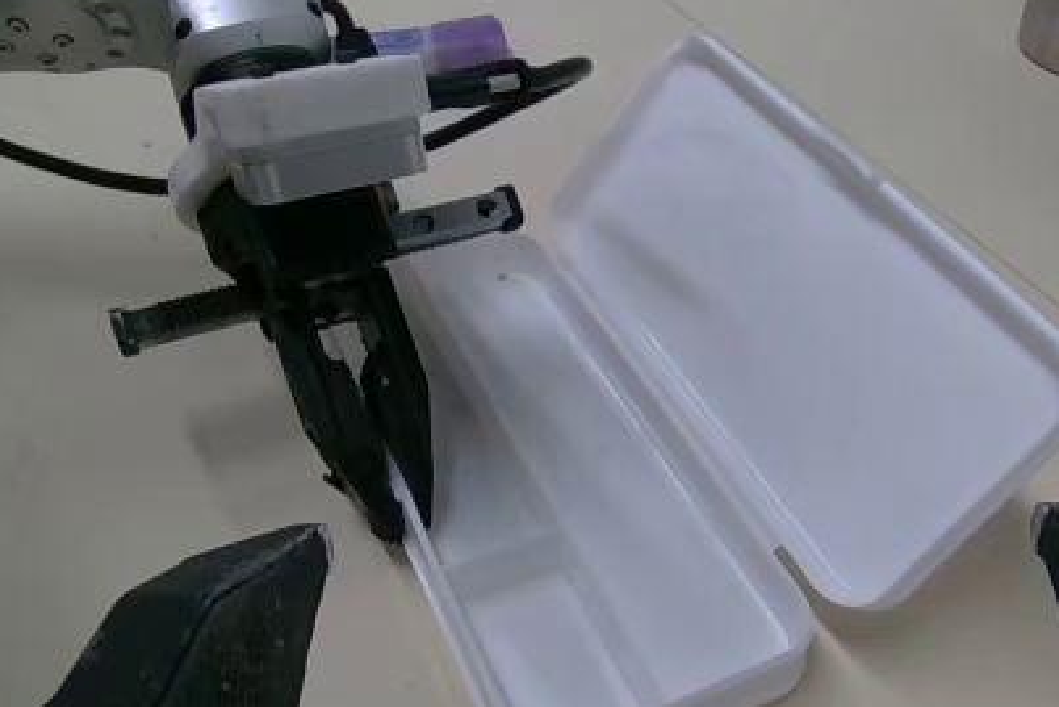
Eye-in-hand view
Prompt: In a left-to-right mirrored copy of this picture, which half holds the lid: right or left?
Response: left

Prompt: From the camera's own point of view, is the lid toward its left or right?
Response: right

